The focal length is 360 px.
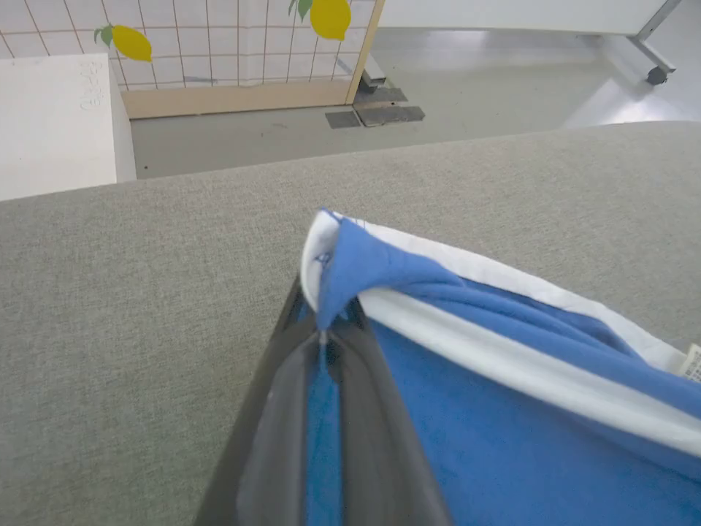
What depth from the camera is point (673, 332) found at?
9.23 inches

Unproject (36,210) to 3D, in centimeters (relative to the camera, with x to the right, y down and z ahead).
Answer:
(-17.0, -2.9, 17.2)

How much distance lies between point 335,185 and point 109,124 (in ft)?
1.340

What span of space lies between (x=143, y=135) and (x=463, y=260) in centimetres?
65.0

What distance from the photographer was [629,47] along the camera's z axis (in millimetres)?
1353

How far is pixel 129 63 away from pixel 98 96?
114mm

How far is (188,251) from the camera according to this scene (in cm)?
17.6

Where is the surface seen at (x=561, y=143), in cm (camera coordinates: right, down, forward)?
(18.3, -10.5, 32.7)

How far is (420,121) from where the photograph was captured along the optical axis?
845 millimetres

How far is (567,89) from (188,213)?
1.253 m

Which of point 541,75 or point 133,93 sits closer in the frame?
point 133,93

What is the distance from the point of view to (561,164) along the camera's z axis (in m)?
0.306

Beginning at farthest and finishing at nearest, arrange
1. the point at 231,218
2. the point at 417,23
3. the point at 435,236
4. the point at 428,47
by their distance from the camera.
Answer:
the point at 428,47
the point at 417,23
the point at 435,236
the point at 231,218

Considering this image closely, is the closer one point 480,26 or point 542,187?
point 542,187

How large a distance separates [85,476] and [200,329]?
6.8 centimetres

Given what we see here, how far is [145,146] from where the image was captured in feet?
1.988

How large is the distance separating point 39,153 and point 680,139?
0.740 meters

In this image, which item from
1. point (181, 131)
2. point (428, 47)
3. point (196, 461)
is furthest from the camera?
point (428, 47)

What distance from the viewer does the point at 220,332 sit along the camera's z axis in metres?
0.159

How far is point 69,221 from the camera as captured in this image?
17.0 cm

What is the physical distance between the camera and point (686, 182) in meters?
0.342

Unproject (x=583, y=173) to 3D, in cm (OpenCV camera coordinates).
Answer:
(18.6, -7.2, 30.3)
